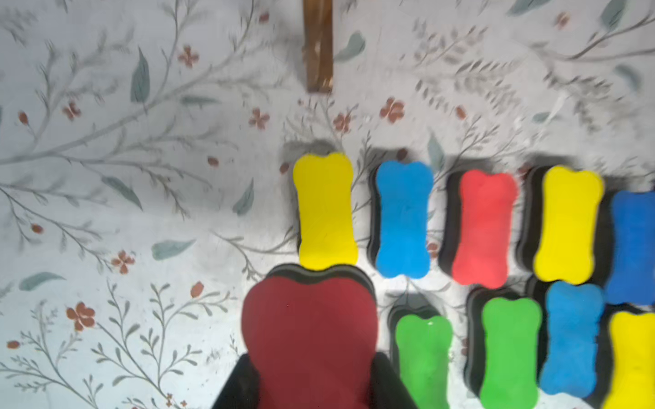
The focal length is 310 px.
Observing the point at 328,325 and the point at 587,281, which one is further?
the point at 587,281

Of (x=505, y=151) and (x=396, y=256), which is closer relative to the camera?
(x=396, y=256)

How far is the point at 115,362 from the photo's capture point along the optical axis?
0.209m

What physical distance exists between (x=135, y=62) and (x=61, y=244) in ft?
0.421

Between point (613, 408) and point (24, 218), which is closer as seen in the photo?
point (24, 218)

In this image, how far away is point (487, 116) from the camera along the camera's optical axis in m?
0.219

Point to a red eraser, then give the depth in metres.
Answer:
(307, 315), 0.070 metres

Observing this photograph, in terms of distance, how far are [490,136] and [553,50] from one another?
0.070 m

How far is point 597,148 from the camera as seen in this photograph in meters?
0.227

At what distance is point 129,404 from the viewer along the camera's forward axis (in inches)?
8.33

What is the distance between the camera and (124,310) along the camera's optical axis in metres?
0.207

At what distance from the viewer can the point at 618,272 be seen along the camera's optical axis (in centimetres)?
21.1

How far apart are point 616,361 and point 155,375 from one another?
1.018ft

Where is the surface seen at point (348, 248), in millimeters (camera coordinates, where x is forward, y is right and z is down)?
(198, 13, 26)

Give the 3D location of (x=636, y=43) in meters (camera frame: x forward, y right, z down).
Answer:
(0.224, 0.214, -0.106)

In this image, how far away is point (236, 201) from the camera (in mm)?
209

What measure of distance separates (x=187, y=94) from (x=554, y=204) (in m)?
0.251

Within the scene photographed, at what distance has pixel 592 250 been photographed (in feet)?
0.703
